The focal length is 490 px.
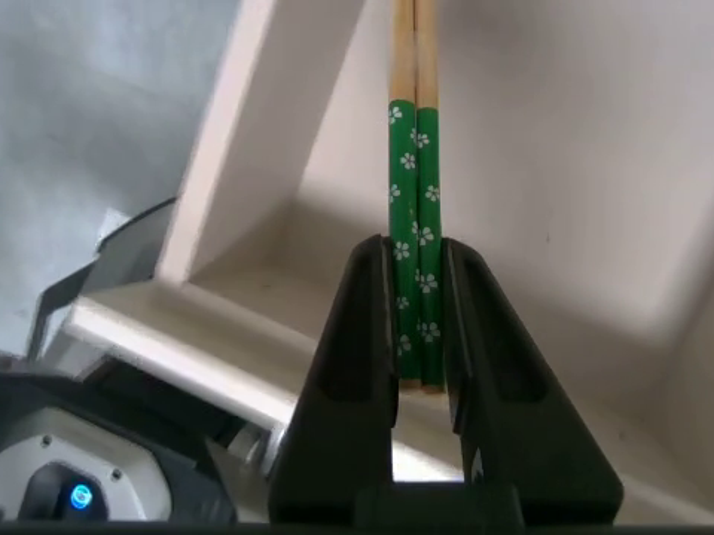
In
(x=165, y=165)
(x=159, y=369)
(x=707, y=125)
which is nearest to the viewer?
(x=159, y=369)

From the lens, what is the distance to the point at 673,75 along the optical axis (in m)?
0.344

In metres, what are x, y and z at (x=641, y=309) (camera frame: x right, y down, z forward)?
(0.224, 0.033, 0.371)

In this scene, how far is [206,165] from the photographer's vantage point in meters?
0.274

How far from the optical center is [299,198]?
1.335 ft

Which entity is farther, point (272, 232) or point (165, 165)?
point (165, 165)

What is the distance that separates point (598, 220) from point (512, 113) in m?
0.108

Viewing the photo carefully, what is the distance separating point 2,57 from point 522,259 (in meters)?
1.013

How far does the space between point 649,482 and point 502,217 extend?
0.684ft

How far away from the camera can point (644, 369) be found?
37.0cm

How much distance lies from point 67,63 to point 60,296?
17.63 inches

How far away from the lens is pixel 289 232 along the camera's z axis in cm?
41.2

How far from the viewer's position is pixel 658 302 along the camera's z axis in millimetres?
368

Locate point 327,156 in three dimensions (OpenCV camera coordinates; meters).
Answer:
(-0.023, -0.090, 0.398)

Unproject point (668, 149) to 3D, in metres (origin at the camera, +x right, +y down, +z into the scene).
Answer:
(0.235, -0.089, 0.353)

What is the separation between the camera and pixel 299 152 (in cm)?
37.5

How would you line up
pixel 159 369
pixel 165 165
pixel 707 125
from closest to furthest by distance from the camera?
pixel 159 369, pixel 707 125, pixel 165 165

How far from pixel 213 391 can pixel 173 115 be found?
0.718 meters

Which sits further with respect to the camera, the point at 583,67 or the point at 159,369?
the point at 583,67

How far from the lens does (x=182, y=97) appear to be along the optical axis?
2.719 ft

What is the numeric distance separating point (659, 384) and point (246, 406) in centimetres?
31.4

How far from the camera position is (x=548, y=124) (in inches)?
14.56
